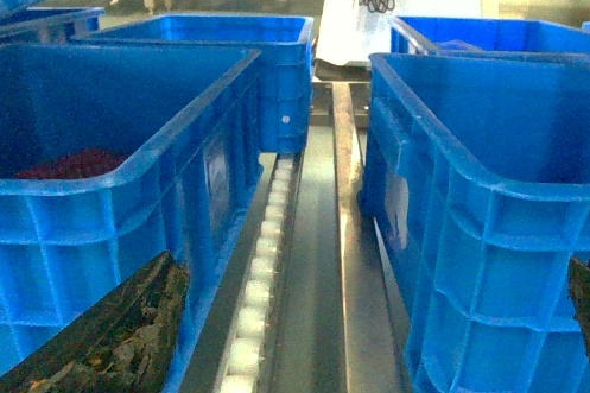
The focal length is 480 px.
Could you tell me the side and height adjustment to line the gripper up with the roller rail near (255, 308)? In centimeters, please. Format: JSON Count left and up as positive. -> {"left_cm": 8.3, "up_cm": -24.7}
If the end effector travels 50cm straight along where it's pointed, does it stop short of the roller rail near (255, 308)? Format: JSON -> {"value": false}
